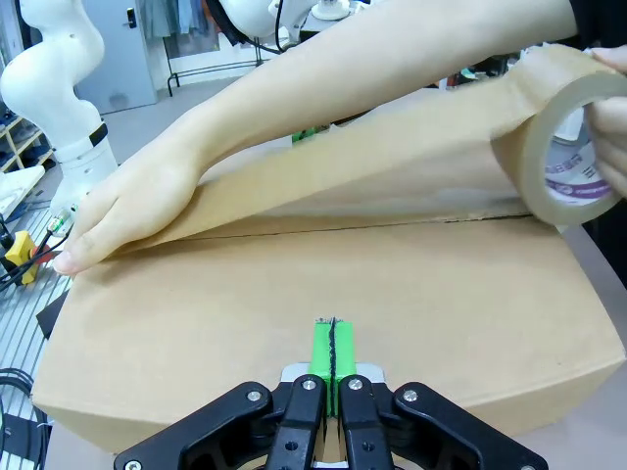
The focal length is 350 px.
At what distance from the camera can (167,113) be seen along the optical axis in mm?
3096

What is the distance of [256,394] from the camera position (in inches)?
3.63

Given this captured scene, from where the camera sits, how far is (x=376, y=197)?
0.811ft

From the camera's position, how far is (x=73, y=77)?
1.522 ft

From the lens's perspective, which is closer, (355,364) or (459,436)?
(459,436)

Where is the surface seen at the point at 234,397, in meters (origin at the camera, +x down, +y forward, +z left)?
(0.042, 0.090, 0.022)

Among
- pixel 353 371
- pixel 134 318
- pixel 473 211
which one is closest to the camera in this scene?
pixel 353 371

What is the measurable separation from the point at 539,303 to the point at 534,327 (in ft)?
0.06

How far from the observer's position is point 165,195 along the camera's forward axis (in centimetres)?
20.3

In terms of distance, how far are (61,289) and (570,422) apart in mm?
750

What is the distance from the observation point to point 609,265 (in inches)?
12.71

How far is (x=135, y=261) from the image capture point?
0.735ft

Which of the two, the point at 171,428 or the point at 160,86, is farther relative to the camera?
the point at 160,86

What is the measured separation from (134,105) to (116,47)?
0.71m

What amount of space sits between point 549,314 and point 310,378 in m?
0.15

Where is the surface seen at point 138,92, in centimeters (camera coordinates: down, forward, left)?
(-164.5, 328.5, 189.9)

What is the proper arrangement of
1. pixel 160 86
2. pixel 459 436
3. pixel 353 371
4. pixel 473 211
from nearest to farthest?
pixel 459 436
pixel 353 371
pixel 473 211
pixel 160 86

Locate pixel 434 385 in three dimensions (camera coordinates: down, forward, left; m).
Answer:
(0.062, 0.142, -0.053)

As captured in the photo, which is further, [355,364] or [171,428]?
[355,364]

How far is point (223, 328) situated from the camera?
0.17 m

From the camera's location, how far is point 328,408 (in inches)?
4.06

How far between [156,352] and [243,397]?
0.09m

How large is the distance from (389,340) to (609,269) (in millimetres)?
352
